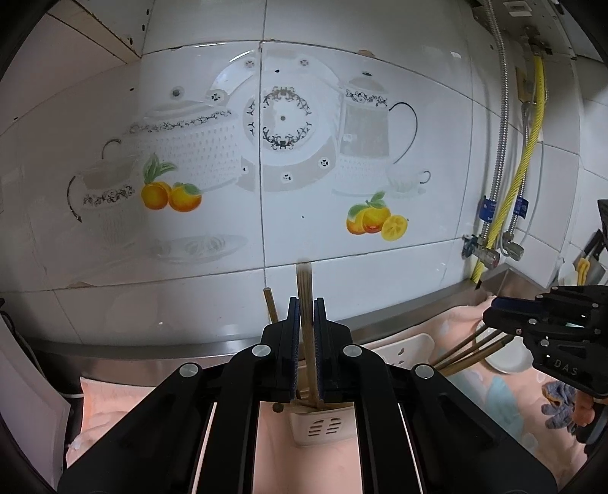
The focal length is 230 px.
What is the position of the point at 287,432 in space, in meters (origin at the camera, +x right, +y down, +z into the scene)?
(-0.028, 0.273, 0.261)

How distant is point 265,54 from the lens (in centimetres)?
16.8

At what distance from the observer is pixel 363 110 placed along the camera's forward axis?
22.2 cm

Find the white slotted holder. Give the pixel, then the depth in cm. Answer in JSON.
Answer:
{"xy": [323, 429], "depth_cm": 21.5}

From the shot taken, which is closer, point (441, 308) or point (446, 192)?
point (446, 192)

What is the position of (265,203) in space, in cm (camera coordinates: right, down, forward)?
(-4.2, -4.3, 23.6)

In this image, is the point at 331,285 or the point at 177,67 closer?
the point at 177,67

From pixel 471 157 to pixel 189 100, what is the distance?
406 mm

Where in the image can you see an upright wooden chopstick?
(305, 304)

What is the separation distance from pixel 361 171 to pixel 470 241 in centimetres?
28.3

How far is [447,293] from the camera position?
1.311 feet

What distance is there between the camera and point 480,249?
0.350 metres

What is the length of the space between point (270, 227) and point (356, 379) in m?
0.199

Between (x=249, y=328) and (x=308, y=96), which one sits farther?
(x=249, y=328)

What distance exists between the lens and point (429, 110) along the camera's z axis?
243mm

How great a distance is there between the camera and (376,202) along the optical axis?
0.276m

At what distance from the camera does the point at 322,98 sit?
0.205m

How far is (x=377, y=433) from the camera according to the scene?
44 millimetres

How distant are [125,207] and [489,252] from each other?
1.764ft
